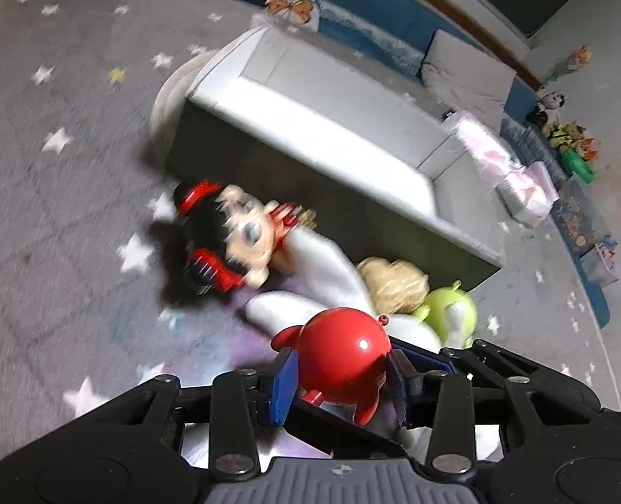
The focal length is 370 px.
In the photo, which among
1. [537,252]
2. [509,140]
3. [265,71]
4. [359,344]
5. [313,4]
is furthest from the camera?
[509,140]

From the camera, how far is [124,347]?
17.3 centimetres

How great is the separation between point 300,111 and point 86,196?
0.242 metres

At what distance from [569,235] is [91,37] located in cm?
204.9

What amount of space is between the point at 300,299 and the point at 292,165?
0.267 feet

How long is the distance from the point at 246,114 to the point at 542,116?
2399mm

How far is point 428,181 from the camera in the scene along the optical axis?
424 mm

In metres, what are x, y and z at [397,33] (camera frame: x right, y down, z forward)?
(0.419, -1.124, 1.642)

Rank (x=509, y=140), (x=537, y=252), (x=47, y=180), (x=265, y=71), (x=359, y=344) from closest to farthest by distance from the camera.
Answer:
(x=359, y=344)
(x=47, y=180)
(x=265, y=71)
(x=537, y=252)
(x=509, y=140)

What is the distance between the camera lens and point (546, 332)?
39.6cm

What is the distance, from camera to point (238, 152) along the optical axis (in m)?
0.225

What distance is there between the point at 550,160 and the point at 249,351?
2291mm

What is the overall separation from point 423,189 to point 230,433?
1.256ft

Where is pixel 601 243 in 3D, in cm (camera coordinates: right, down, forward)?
(147.2, -5.9, 148.6)

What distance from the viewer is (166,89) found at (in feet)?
0.980

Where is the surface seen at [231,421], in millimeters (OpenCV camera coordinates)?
(-18, 37, 76)

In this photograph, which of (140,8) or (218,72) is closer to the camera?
(218,72)

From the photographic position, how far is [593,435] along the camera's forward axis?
2.12 inches

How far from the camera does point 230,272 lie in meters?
0.191

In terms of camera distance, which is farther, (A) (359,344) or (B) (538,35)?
(B) (538,35)

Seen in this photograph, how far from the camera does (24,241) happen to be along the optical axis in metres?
0.170

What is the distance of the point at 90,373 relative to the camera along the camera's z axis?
15.7cm

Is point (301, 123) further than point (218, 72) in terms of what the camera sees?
Yes
